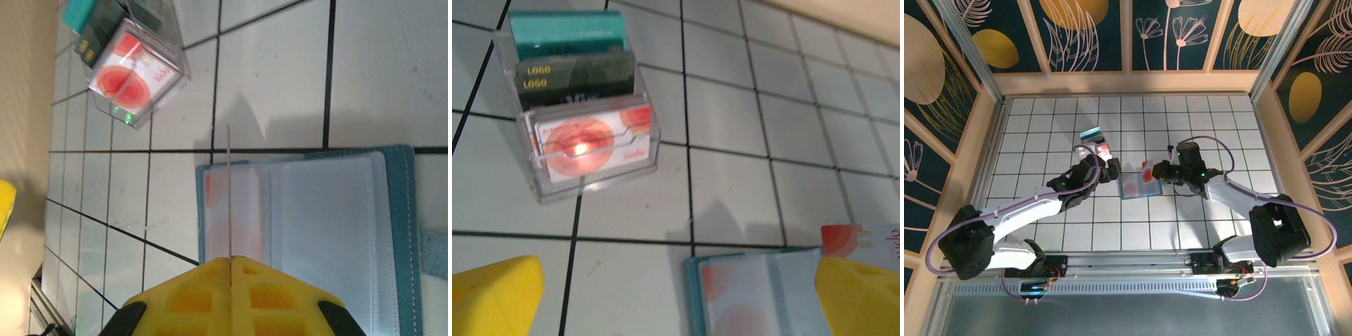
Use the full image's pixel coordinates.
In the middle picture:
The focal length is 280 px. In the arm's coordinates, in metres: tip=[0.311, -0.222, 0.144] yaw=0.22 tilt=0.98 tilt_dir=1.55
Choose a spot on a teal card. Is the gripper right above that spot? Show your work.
Teal card: at (567, 33)
Where the gripper would land: (615, 293)
Error right in the picture ≈ -0.066 m
Error up in the picture ≈ 0.178 m
Picture right, in the arm's axes = (cos(yaw), sin(yaw)) = (cos(0.22), sin(0.22)) = (0.976, 0.218)
Picture up, in the arm's axes = (-sin(yaw), cos(yaw)) = (-0.218, 0.976)
Move = error right × picture right + error up × picture up = -0.066 × (0.976, 0.218) + 0.178 × (-0.218, 0.976) = (-0.103, 0.159) m
Target = tip + move = (0.311, -0.222) + (-0.103, 0.159) = (0.208, -0.063) m
Length of the move = √((-0.103)² + 0.159²) = 0.189 m
Lined up (within 0.02 m)? 0.189 ≥ 0.02, so no
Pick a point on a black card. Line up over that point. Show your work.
Black card: at (578, 81)
Where the gripper would land: (615, 293)
Error right in the picture ≈ -0.052 m
Error up in the picture ≈ 0.146 m
Picture right, in the arm's axes = (cos(yaw), sin(yaw)) = (cos(0.22), sin(0.22)) = (0.976, 0.218)
Picture up, in the arm's axes = (-sin(yaw), cos(yaw)) = (-0.218, 0.976)
Move = error right × picture right + error up × picture up = -0.052 × (0.976, 0.218) + 0.146 × (-0.218, 0.976) = (-0.083, 0.131) m
Target = tip + move = (0.311, -0.222) + (-0.083, 0.131) = (0.228, -0.091) m
Length of the move = √((-0.083)² + 0.131²) = 0.155 m
Lined up before the move (within 0.02 m)? 0.155 ≥ 0.02, so no
